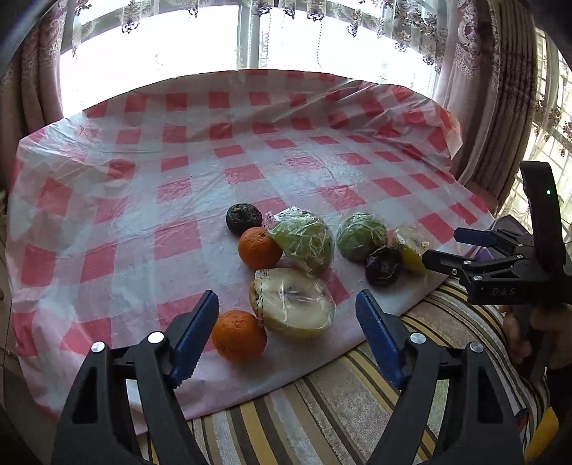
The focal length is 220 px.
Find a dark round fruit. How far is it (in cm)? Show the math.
Location: (243, 217)
Endpoints: (226, 224), (258, 210)
Apparent size = √((258 − 226)² + (224 − 210)²) = 35 px
Actual size ≈ 3.8 cm
Distance from the camera = focal length × actual size ÷ apparent size = 220 × 3.8 ÷ 35 = 23.9 cm
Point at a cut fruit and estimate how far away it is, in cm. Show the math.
Location: (292, 304)
Endpoints: (250, 289), (334, 317)
Apparent size = √((334 − 250)² + (317 − 289)²) = 89 px
Actual size ≈ 6.3 cm
Distance from the camera = focal length × actual size ÷ apparent size = 220 × 6.3 ÷ 89 = 15.6 cm
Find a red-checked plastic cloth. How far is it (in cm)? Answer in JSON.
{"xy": [122, 194], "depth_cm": 29.0}
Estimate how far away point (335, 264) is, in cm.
21.8
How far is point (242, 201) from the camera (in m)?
0.29
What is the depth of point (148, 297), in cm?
17.5
